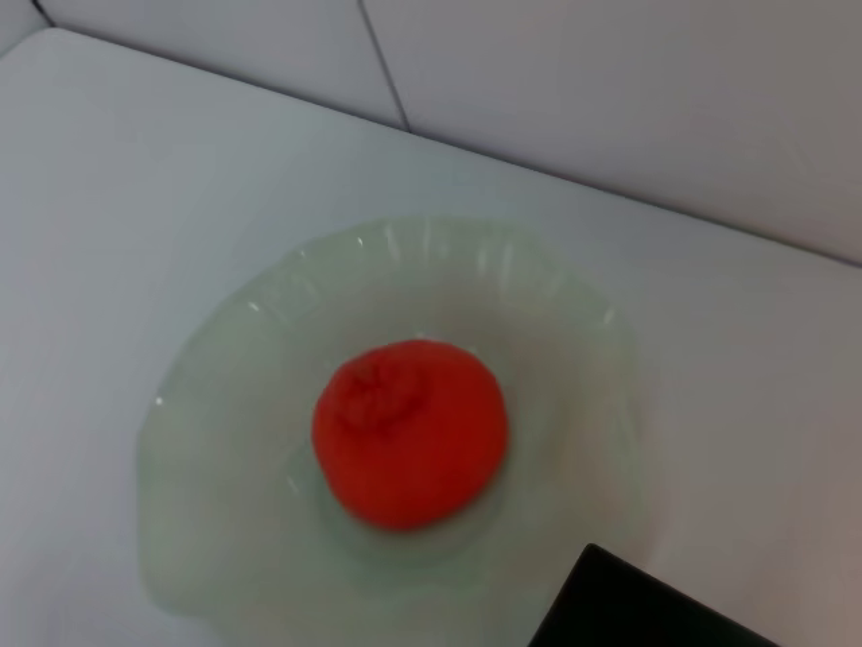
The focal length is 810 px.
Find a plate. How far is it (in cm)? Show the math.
Position in the image: (252, 551)
Opposite edges: (142, 432), (632, 432)
Span in pixels = 632 - 142 = 490 px
Physical span ≈ 21.4 cm
Distance = focal length * physical span / span in pixels = 810 * 21.4 / 490 = 35.4 cm
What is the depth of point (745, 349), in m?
0.368
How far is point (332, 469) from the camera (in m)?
0.343
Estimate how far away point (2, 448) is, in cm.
45.1
